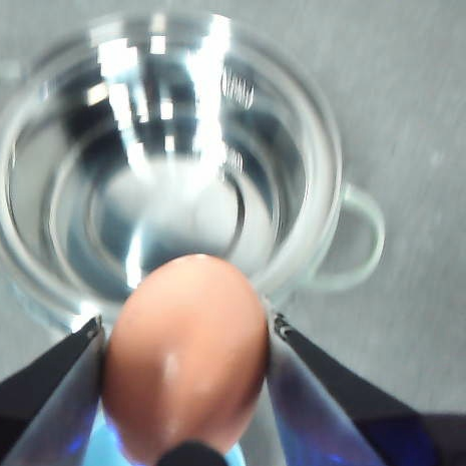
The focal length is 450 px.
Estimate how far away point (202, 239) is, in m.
0.394
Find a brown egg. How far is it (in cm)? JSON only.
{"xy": [184, 363], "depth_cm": 10.2}
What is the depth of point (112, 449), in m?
0.342
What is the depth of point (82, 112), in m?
0.347
